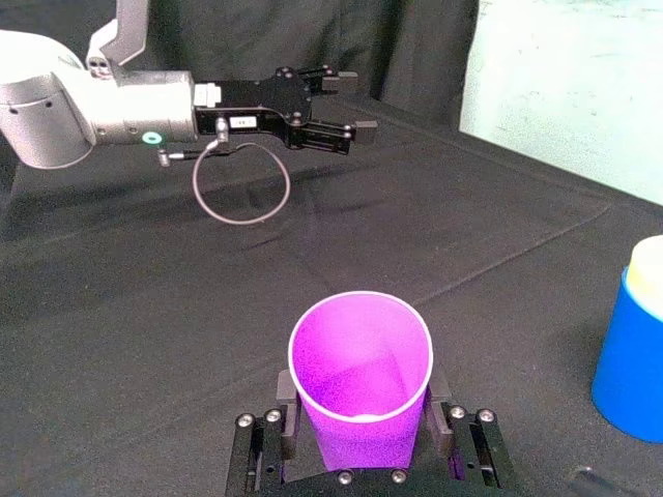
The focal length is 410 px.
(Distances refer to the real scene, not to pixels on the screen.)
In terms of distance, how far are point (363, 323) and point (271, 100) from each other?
0.759 feet

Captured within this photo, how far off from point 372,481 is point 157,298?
0.258 metres

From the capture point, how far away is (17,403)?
0.810 ft

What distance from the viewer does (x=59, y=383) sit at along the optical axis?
258mm

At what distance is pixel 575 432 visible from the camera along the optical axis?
217 mm

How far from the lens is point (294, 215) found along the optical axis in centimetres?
42.4

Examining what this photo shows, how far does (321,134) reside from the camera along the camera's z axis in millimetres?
330

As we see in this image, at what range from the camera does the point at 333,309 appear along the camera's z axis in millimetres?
177

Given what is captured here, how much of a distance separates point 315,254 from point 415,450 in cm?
19.5

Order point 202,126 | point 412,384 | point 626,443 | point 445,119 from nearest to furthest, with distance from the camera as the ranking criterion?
point 412,384 < point 626,443 < point 202,126 < point 445,119

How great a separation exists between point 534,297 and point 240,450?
0.814ft

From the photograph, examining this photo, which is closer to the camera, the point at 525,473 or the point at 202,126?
the point at 525,473

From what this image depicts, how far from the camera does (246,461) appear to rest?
14.0 centimetres

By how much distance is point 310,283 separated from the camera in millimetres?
332

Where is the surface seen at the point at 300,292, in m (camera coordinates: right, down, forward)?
(-0.027, 0.030, 0.324)

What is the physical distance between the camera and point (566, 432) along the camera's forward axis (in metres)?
0.217

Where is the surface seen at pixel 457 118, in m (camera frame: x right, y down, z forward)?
(0.243, -0.272, 0.810)

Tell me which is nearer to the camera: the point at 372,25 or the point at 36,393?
the point at 36,393

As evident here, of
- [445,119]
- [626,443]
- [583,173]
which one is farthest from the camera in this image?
[445,119]

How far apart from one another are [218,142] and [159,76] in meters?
0.068

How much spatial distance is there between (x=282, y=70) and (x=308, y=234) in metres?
0.150

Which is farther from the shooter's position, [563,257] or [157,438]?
[563,257]

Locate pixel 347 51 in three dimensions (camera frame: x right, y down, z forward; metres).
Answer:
(0.023, -0.387, 0.771)
